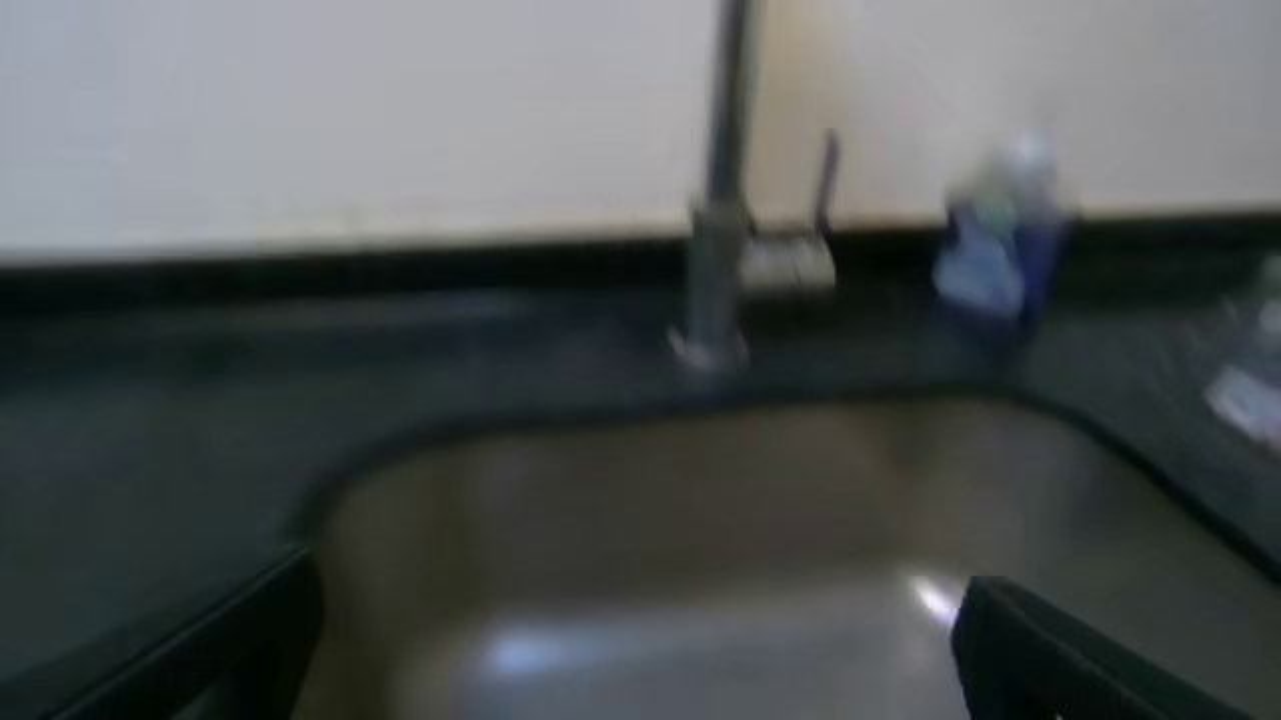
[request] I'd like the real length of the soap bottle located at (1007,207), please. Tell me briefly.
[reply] The longest visible dimension of the soap bottle located at (1007,207) is 0.123 metres.
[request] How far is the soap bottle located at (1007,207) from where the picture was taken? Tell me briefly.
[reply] Looking through the camera, the soap bottle located at (1007,207) is about 0.429 metres away.
